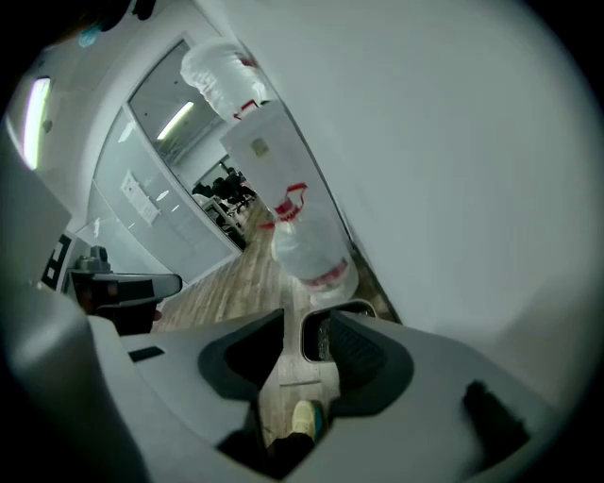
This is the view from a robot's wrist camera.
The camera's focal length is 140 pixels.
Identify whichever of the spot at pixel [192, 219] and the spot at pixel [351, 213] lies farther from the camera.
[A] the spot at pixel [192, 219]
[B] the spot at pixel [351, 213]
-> [A]
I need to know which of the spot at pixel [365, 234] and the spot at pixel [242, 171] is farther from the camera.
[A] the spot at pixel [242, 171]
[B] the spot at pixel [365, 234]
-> [A]
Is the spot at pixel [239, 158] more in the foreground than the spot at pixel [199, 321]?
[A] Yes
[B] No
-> [A]
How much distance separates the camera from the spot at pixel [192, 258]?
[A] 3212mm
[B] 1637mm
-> [B]
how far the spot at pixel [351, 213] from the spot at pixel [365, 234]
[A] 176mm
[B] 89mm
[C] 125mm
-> [B]
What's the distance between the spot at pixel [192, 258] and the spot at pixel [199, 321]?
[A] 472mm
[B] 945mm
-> [B]
